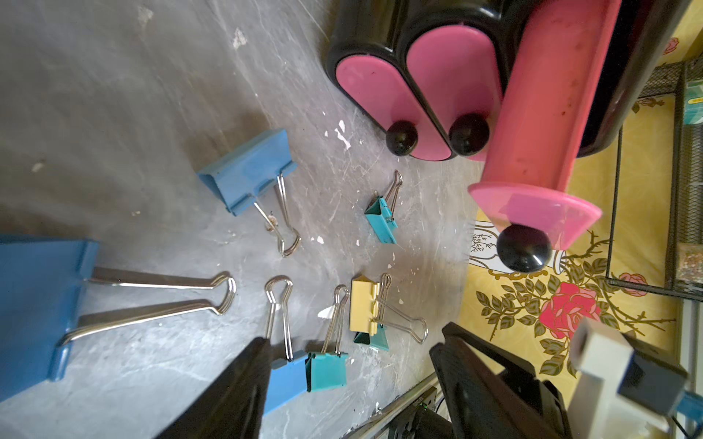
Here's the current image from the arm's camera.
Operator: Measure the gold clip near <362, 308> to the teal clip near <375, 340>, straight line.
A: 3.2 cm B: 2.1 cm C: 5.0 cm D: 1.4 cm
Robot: C
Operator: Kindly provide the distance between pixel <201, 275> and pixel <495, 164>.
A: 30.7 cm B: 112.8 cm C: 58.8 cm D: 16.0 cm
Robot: D
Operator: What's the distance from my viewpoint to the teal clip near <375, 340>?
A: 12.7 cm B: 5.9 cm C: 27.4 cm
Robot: C
